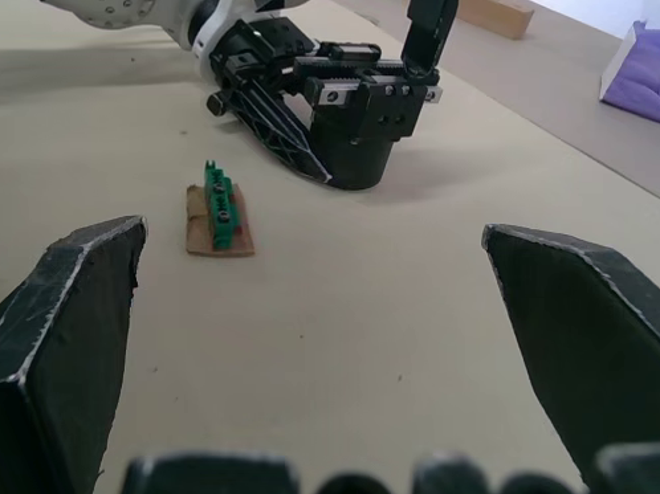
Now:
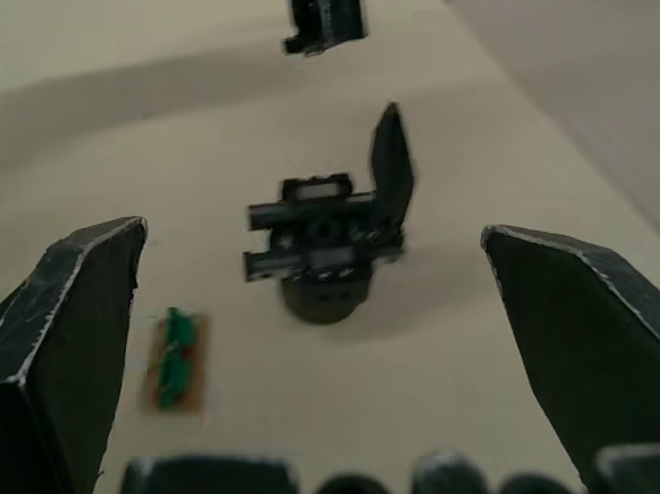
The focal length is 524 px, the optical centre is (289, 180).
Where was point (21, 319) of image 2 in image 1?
on the gripper
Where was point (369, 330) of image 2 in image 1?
[397, 197]
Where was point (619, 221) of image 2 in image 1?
[559, 144]
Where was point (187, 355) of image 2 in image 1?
[235, 200]
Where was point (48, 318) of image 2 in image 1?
on the gripper
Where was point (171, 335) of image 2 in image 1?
[215, 180]
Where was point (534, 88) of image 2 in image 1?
[463, 74]
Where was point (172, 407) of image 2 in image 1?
[227, 245]
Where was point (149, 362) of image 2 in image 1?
[188, 214]
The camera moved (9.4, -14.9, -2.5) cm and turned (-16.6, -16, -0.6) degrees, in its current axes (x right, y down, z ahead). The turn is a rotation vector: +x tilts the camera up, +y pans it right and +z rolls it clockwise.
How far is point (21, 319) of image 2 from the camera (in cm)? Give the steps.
Match in image 1: it moves with the camera, so can't triangulate
Depth by eye ≈ 6.3 cm
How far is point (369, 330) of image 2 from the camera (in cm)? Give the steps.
Match in image 1: (397, 197)
Lens distortion: small
Without the rotation = (397, 197) rotated by (16.6, 16, 0.6) degrees = (572, 37)
Parallax in y = 37 - 330 = -293 px
Pixels from centre = 37 - 180 = -143 px
Depth = (focal length * move down - pixels from centre * move ahead) / parallax = (524 * (-14.9) - (-143) * (-2.5)) / (-293) = (-7807.6 - 357.5) / (-293) = -8165.1 / (-293) = 27.9 cm
